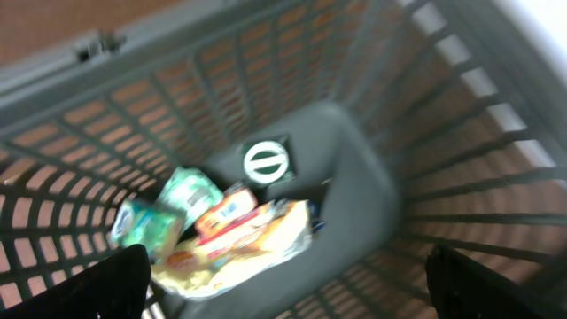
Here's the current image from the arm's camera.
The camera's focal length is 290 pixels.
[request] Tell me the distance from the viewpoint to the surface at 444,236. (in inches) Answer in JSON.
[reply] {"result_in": 12.2}
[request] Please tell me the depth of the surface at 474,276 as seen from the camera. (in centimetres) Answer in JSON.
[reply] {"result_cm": 7.2}
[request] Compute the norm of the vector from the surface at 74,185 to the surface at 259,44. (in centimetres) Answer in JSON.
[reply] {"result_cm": 22.3}
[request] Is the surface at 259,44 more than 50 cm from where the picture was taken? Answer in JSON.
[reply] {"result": false}
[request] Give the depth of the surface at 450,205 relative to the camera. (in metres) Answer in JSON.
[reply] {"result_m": 0.307}
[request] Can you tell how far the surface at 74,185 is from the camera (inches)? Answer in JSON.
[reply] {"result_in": 10.9}
